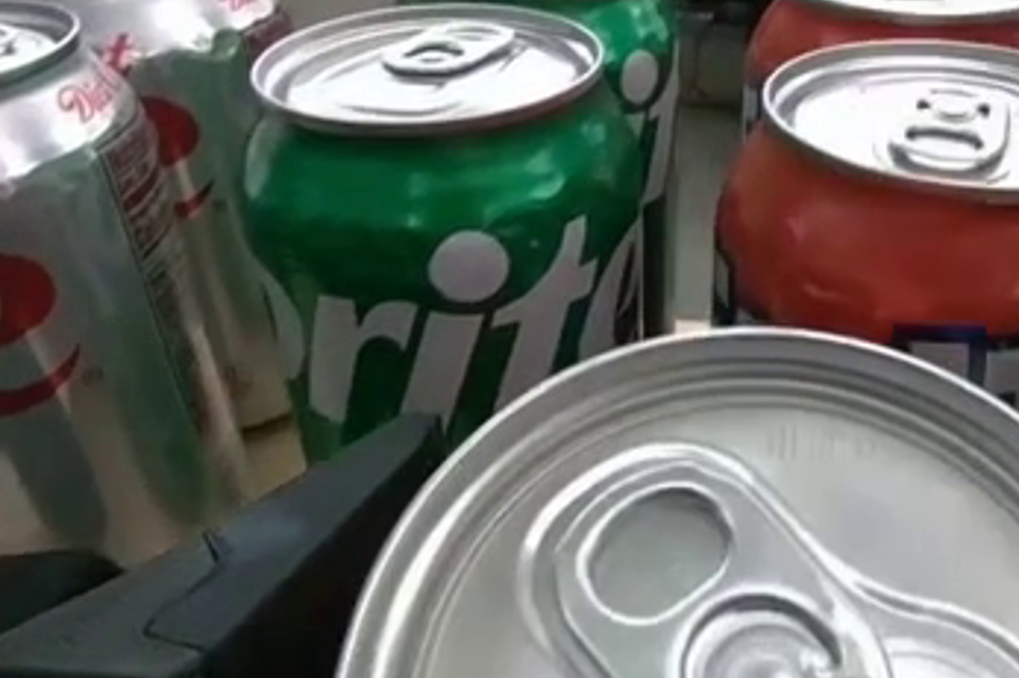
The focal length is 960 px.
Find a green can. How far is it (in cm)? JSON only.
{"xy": [444, 162], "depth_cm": 13.1}
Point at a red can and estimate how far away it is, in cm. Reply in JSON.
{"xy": [941, 206], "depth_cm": 11.6}
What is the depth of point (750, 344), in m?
0.079
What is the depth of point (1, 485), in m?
0.165
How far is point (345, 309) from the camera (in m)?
0.138
